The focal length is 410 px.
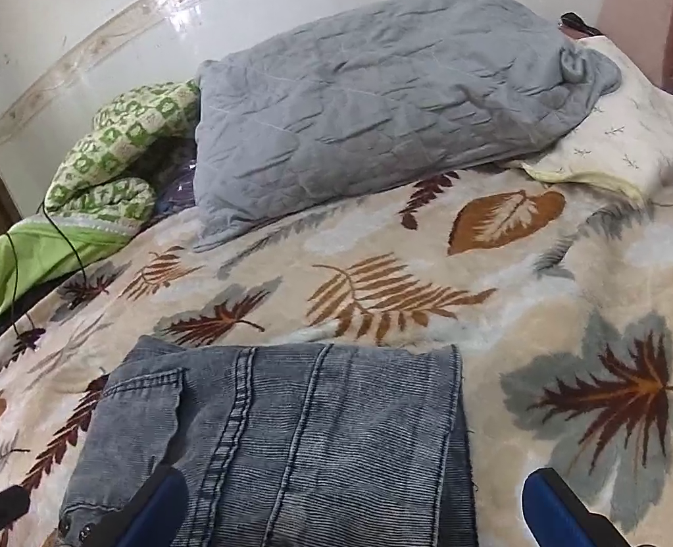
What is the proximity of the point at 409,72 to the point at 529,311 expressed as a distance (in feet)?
1.341

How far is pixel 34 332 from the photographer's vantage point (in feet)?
1.883

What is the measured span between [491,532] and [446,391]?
7.2 cm

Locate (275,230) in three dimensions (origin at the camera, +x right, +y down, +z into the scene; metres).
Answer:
(-0.085, -0.063, 0.569)

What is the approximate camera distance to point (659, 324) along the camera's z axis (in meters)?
0.221

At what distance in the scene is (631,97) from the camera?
39.6 cm

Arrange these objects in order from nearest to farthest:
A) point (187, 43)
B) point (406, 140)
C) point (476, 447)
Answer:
point (476, 447) → point (406, 140) → point (187, 43)

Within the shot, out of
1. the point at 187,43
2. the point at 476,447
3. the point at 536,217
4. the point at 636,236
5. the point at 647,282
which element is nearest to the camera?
the point at 476,447

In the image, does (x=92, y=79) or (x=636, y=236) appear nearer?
(x=636, y=236)

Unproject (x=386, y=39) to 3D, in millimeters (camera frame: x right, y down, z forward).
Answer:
(73, -377, 563)

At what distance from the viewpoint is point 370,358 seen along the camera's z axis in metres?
0.199

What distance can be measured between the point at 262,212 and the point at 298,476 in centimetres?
47.7

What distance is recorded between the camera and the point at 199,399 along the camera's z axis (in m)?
0.210

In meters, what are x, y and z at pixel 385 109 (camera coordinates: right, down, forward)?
(0.062, -0.219, 0.504)

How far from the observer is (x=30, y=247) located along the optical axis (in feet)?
2.006

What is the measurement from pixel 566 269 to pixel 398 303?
0.462ft

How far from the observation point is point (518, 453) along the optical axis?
17.8 centimetres

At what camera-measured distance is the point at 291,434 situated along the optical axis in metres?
0.176

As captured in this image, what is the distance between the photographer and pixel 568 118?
44.0cm

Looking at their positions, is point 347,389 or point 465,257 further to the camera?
point 465,257

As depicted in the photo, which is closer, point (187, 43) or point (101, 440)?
point (101, 440)

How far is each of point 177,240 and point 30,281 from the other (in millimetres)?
313

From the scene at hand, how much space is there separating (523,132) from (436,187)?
14.2 cm
